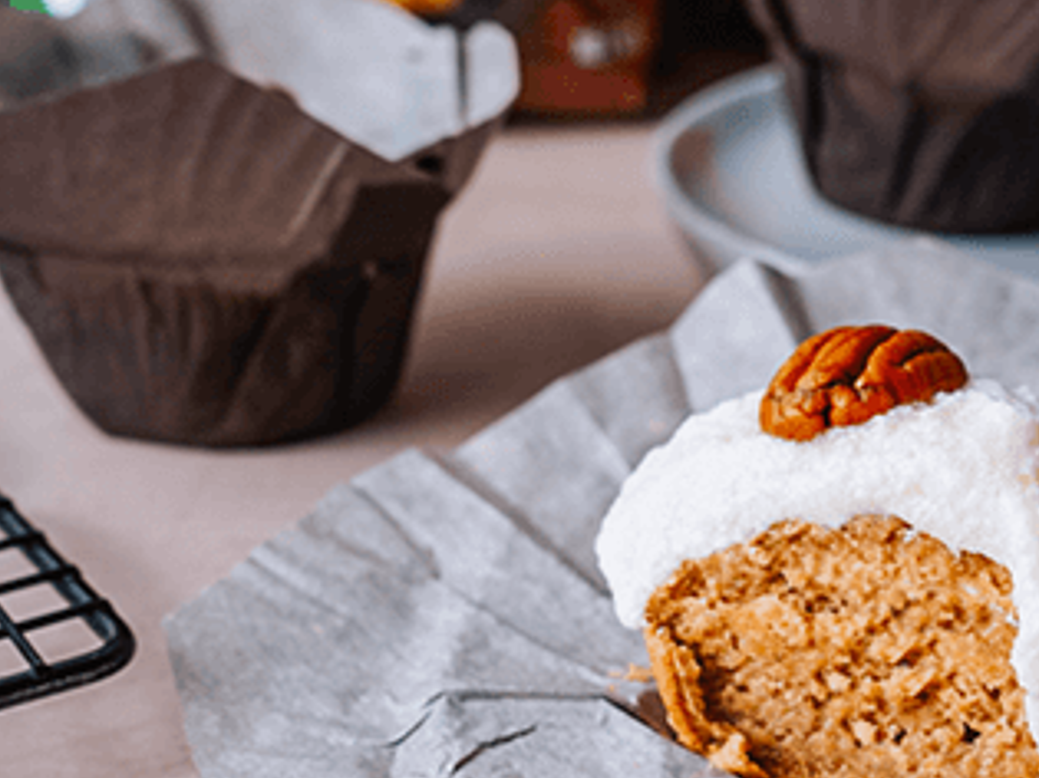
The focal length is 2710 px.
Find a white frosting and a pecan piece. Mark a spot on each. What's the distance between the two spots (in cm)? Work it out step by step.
White frosting: at (908, 479), depth: about 30.4 cm
Pecan piece: at (855, 380), depth: about 31.0 cm
Difference across the image: about 1.3 cm
Depth difference = 31.0 - 30.4 = 0.6 cm
Total distance = sqrt(difference across the image^2 + depth difference^2) = sqrt(1.3^2 + 0.6^2) = 1.4 cm
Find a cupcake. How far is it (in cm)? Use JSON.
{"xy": [199, 182], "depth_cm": 35.8}
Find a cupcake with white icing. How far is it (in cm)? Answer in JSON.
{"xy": [895, 591], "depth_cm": 30.9}
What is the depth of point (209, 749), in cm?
31.3
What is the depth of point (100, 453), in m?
0.398
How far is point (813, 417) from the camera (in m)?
0.308
